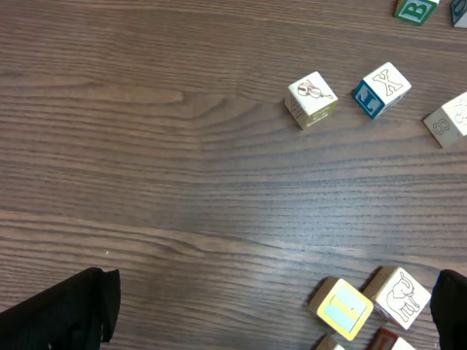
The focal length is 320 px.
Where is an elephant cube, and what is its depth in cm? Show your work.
Position in the image: (400, 297)
Opposite edges: (382, 313), (412, 277)
Size in the image = √((412 − 382)² + (313 − 277)²) = 47 px
Actual size ≈ 3.3 cm
Distance = focal length × actual size ÷ size in the image = 320 × 3.3 ÷ 47 = 22.5 cm
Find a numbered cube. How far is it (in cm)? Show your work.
Position in the image: (384, 87)
Opposite edges: (361, 105), (400, 74)
Size in the image = √((400 − 361)² + (105 − 74)²) = 50 px
Actual size ≈ 4.0 cm
Distance = focal length × actual size ÷ size in the image = 320 × 4.0 ÷ 50 = 25.6 cm
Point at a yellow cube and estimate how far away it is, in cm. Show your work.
Position in the image: (339, 304)
Opposite edges: (328, 324), (355, 289)
Size in the image = √((355 − 328)² + (324 − 289)²) = 44 px
Actual size ≈ 3.0 cm
Distance = focal length × actual size ÷ size in the image = 320 × 3.0 ÷ 44 = 21.8 cm
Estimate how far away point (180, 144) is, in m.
0.271
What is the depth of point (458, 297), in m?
0.081
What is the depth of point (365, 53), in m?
0.305
